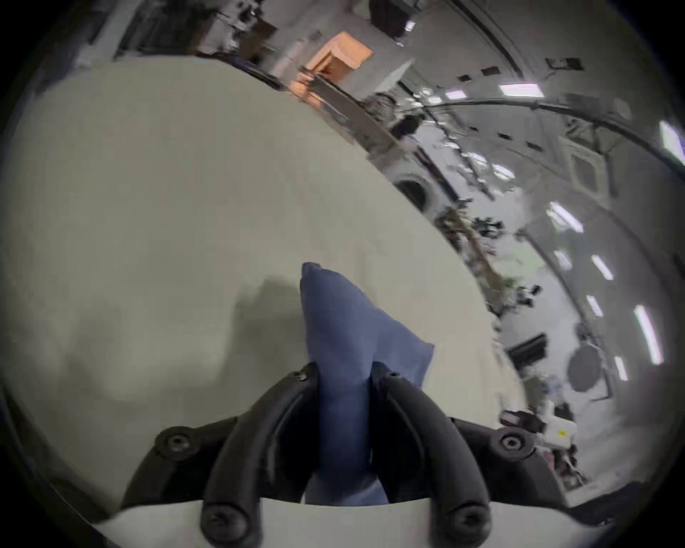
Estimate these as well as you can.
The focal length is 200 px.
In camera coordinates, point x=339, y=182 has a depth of 42 cm.
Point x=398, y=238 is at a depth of 49 cm.
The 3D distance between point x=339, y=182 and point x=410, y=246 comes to 25 cm.
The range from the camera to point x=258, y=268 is 18 cm.
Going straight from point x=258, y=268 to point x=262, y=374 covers 10 cm.
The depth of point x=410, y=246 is 52 cm.
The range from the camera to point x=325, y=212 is 31 cm.
